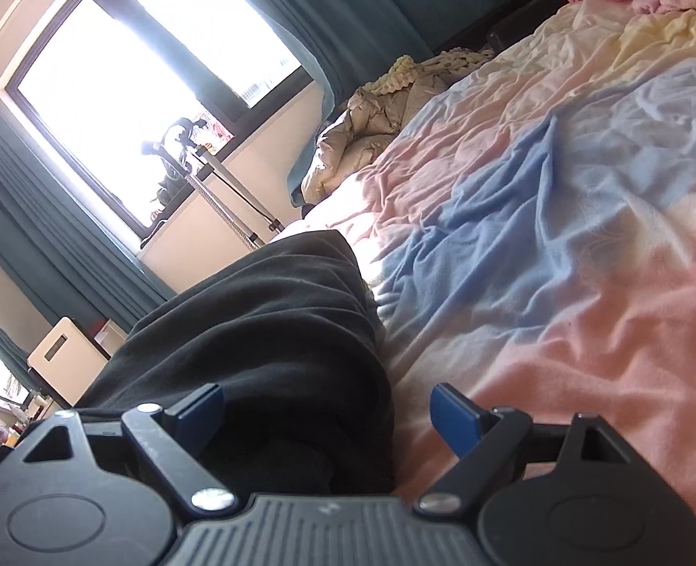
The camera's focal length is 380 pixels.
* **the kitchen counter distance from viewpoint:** no kitchen counter visible
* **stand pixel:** (240, 186)
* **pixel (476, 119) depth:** 48 cm
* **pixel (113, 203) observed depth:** 179 cm
